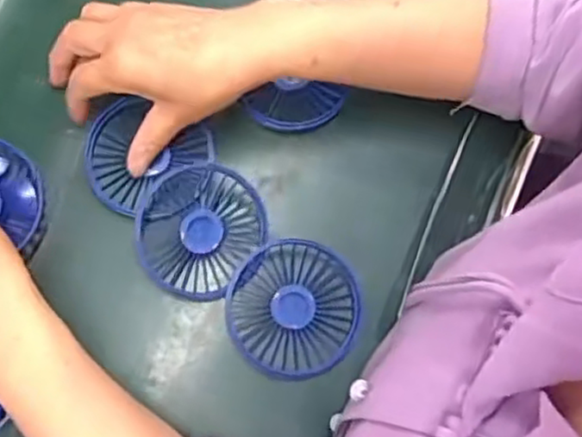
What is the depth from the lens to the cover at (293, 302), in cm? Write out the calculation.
Edge pixels: (293, 239), (293, 381)
Physical span parallel to the image plane ≈ 9.5 cm
Apparent span = 381 - 239 = 142 px
Focal length ≈ 660 px
Depth = focal length × physical span / apparent span = 660 × 9.5 / 142 = 44.2 cm
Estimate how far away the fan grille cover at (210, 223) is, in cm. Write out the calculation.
Edge pixels: (201, 162), (201, 302)
Physical span parallel to the image plane ≈ 9.6 cm
Apparent span = 302 - 162 = 140 px
Depth = focal length × physical span / apparent span = 660 × 9.6 / 140 = 45.3 cm
